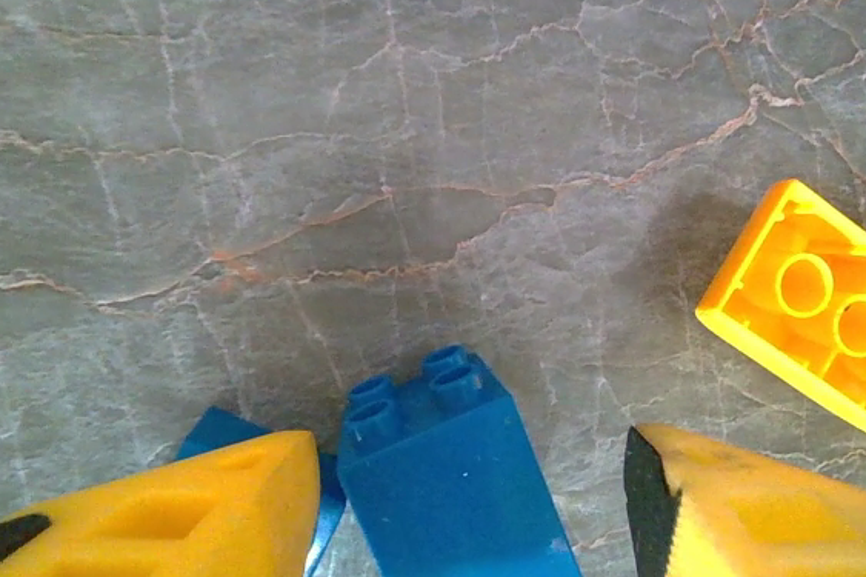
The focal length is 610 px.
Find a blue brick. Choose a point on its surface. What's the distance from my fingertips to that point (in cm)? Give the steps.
Where the fingertips would meet: at (467, 457), depth ≈ 9.4 cm
Blue brick: at (452, 516), depth ≈ 10.0 cm
Forward = object depth - fingertip depth = 10.0 - 9.4 = 0.6 cm
Right of the fingertips ≈ -0.2 cm
Down from the fingertips ≈ 1.2 cm
Straight-line distance = √(forward² + right² + down²) = √(0.6² + (-0.2)² + 1.2²) = 1.4 cm
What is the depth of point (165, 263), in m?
0.122
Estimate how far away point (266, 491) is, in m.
0.074
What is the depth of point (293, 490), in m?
0.084
